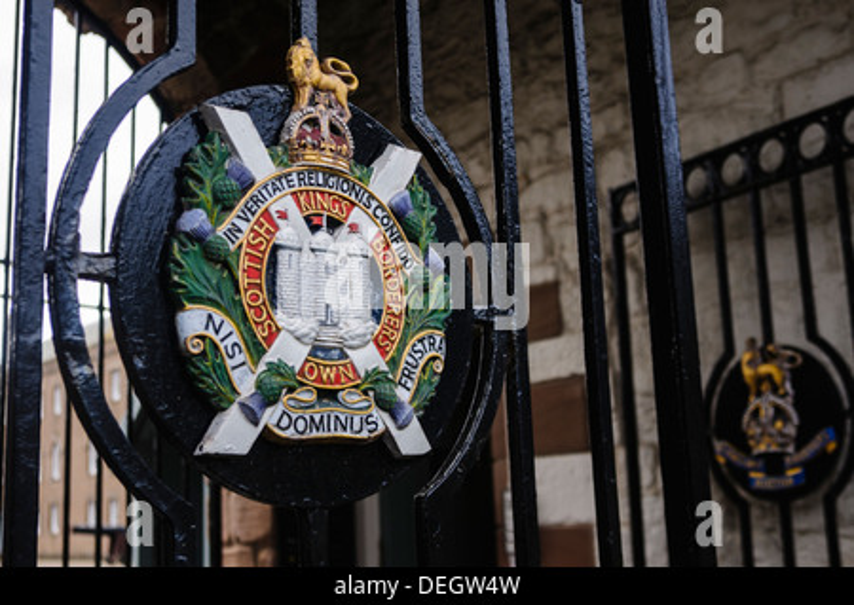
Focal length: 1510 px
### I'd like to know the width of the regimental badge @ (x=306, y=277). Reply in plain English.
Just about 1.0 feet.

### How far is the regimental badge @ (x=306, y=277) to the white saltire cross @ (x=291, y=348)? Reply in plain English.
Somewhere around 0.3 feet.

### Could you tell me how long the regimental badge @ (x=306, y=277) is in the real world? Reply in plain English.
It measures roughly 1.5 feet.

